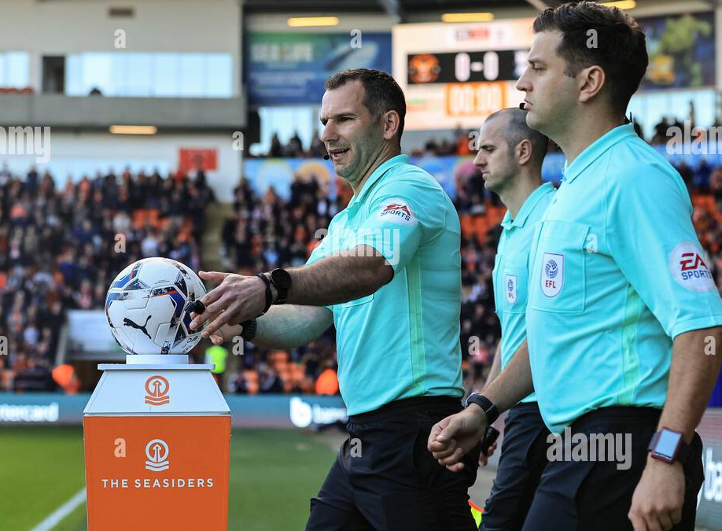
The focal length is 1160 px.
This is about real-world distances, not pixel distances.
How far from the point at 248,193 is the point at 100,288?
20.8 ft

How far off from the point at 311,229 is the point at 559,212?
27.4 m

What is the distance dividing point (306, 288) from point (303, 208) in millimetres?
28579

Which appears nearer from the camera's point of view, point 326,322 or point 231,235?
point 326,322

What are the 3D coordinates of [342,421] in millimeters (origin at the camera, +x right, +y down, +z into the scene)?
(-330, 2778, 20620)

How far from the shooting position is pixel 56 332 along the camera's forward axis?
89.6ft

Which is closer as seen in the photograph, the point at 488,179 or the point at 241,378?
the point at 488,179

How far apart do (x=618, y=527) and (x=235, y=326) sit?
4.69 ft

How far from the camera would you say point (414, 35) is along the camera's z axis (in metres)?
33.5

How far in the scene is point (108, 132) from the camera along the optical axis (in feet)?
120

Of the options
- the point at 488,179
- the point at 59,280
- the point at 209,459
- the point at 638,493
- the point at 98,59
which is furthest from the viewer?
the point at 98,59

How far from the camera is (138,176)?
33672mm

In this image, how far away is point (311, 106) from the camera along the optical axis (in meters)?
36.7

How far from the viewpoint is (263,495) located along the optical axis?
1256 centimetres

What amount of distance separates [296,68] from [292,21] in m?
1.58

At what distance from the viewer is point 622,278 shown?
126 inches

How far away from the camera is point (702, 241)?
26.7 meters

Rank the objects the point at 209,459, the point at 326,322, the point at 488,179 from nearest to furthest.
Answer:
the point at 209,459 < the point at 326,322 < the point at 488,179

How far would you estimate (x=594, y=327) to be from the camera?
3.22m

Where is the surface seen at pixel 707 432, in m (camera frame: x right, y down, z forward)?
(3.44, 1.66, 11.50)

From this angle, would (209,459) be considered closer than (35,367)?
Yes

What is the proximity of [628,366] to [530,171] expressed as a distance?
240 cm

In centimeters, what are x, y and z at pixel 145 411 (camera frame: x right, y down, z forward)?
(-65, 44, 350)
